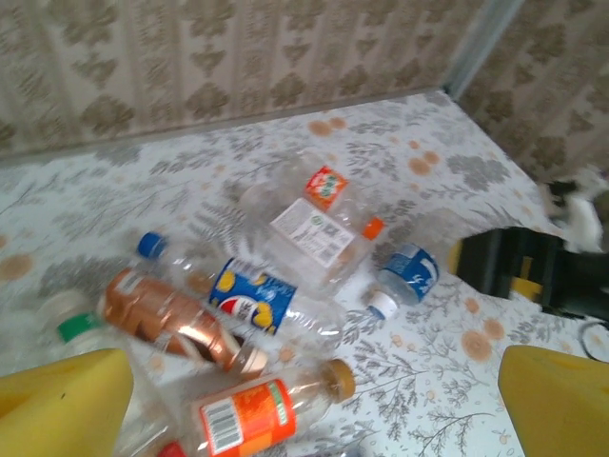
Work out how the tool tip must move in its own frame to touch the orange-label bottle near [250, 421]. Answer in cm.
Approximately 4.9 centimetres left, 20.1 centimetres down and 13.3 centimetres forward.
